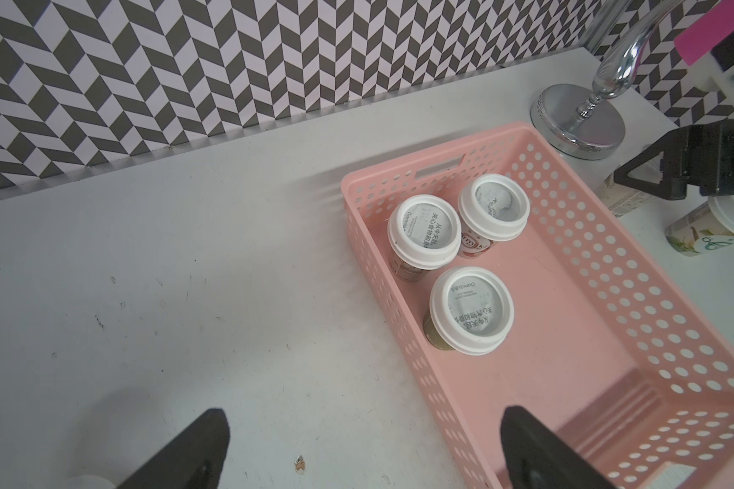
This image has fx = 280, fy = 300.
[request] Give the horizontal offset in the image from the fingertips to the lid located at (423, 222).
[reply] Right 7.6 cm.
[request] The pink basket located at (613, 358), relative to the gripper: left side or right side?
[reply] Right.
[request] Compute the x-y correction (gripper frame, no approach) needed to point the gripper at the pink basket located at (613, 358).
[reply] Right 29.4 cm, then down 15.5 cm.
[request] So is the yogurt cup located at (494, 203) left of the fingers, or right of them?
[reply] Right.
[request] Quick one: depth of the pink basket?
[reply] 31.7 cm.
